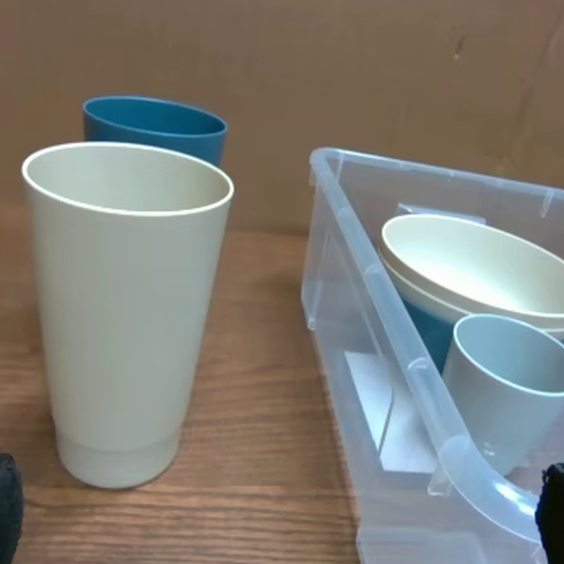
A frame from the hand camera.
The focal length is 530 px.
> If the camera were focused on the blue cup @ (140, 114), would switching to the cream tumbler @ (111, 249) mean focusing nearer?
yes
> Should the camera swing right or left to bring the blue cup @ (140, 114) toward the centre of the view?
left
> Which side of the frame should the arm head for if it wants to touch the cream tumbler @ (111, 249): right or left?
left
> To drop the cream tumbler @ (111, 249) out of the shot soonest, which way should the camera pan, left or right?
right
